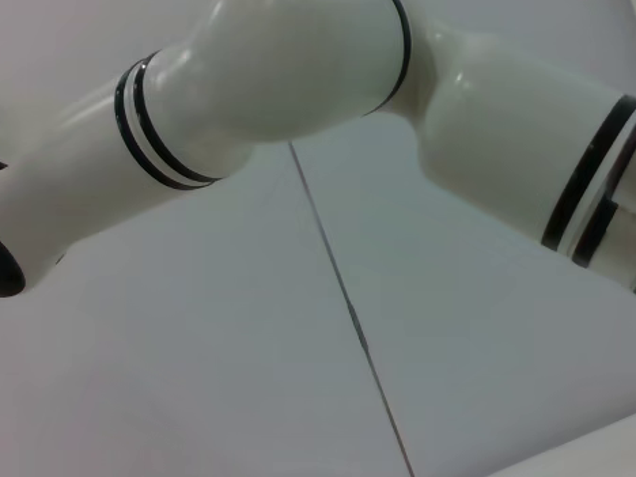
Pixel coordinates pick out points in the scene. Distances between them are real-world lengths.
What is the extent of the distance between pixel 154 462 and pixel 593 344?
460 mm

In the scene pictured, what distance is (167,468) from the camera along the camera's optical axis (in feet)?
2.633

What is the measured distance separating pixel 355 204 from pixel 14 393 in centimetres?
37.2

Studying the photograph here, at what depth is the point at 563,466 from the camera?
762 millimetres

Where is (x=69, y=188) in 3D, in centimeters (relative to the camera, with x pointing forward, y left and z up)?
(37.2, 10.9, 2.2)

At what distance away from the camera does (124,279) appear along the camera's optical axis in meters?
0.810

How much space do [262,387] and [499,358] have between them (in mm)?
244

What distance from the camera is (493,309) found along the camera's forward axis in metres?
0.842

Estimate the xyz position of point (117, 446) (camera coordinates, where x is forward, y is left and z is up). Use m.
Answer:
(0.801, 0.191, -0.199)

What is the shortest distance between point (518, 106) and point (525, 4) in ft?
1.994

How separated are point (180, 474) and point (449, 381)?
280mm

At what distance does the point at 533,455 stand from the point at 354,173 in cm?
34.3

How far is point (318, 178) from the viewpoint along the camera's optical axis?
833mm

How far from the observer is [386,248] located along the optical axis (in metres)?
0.836

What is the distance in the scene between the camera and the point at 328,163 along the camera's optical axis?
835mm

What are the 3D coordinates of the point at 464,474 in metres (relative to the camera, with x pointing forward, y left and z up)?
(0.818, -0.147, -0.238)

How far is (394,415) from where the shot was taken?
0.822m

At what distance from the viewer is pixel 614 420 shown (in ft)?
2.761
